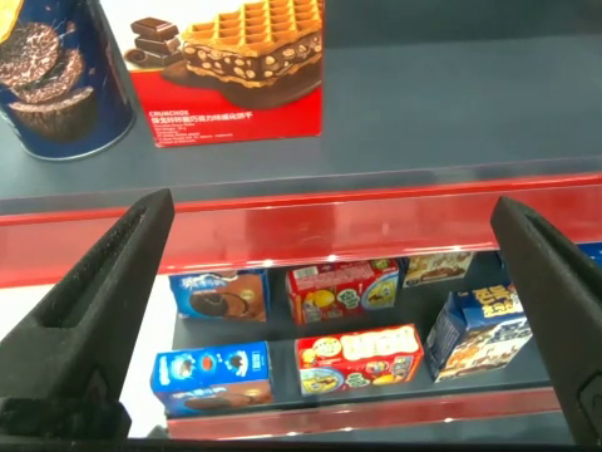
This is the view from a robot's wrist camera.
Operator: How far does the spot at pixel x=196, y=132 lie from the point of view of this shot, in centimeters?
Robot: About 22.0 centimeters
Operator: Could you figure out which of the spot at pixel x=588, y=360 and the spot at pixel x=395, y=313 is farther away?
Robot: The spot at pixel x=395, y=313
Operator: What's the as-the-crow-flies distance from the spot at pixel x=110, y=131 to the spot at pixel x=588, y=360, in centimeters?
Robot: About 23.0 centimeters
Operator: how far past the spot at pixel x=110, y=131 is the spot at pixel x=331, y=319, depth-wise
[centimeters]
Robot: About 33.4 centimeters
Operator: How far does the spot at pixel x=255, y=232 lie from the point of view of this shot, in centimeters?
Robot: About 21.2 centimeters
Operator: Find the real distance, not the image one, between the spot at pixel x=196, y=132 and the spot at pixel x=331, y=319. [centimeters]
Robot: About 39.4 centimeters
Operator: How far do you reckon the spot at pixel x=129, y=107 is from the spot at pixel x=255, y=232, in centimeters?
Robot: About 10.5 centimeters
